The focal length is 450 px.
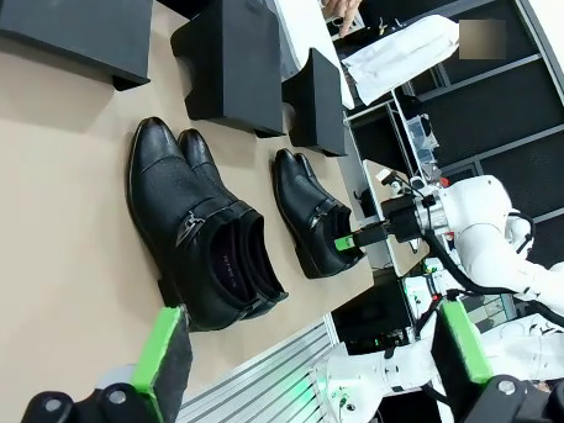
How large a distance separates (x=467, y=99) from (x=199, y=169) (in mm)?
4298

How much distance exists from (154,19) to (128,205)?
1.145 ft

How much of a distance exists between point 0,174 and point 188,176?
0.23 m

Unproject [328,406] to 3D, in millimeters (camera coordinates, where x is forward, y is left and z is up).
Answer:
(1024, -108, -479)

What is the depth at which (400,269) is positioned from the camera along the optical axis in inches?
86.01

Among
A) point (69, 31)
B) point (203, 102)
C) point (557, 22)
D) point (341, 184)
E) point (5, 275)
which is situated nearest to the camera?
point (5, 275)

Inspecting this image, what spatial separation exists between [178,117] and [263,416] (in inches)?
23.07

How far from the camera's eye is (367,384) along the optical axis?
103.4 centimetres

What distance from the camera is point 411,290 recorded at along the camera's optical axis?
2.07 meters

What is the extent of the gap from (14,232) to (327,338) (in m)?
0.97

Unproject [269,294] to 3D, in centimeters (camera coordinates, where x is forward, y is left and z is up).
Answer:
(55.0, 1.6, -10.3)

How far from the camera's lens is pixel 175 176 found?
0.52 m

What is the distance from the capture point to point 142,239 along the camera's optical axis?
515 mm

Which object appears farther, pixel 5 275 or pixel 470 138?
pixel 470 138

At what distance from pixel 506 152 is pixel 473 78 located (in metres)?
0.83

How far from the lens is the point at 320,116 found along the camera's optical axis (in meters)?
1.04

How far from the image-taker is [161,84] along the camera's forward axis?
0.64 meters

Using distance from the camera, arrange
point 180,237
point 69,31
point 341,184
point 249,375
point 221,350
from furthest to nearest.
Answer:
point 341,184 > point 249,375 > point 221,350 > point 180,237 > point 69,31

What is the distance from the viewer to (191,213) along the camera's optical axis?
19.47 inches

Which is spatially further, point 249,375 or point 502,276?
point 249,375

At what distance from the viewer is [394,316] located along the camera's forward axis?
2.05 m

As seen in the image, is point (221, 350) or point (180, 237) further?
point (221, 350)

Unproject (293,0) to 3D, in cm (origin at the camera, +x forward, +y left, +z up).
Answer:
(156.3, -3.3, 79.5)
